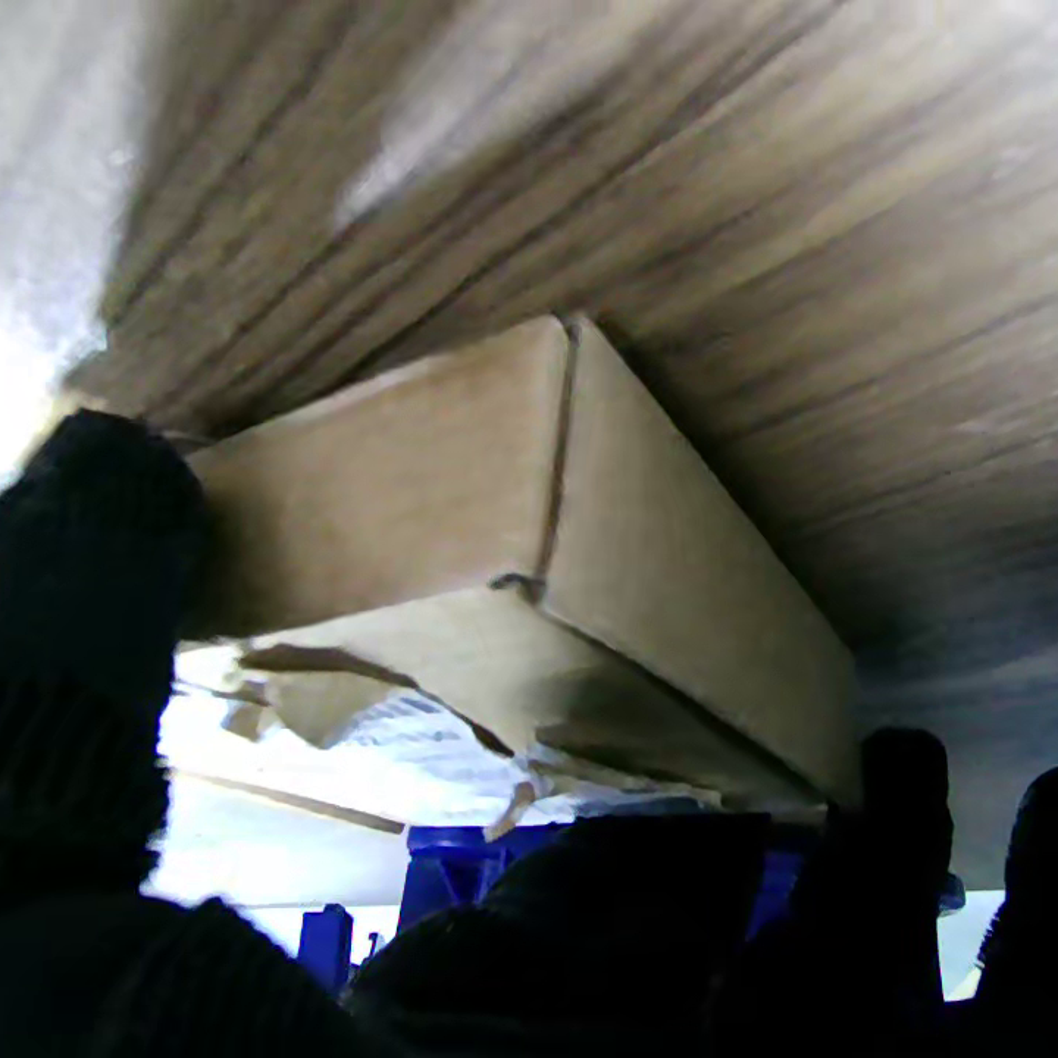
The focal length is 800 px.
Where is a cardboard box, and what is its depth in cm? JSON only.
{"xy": [490, 538], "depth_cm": 6.7}
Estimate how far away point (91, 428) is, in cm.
7.7
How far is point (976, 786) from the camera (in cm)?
21.3
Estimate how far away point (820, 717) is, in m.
0.114
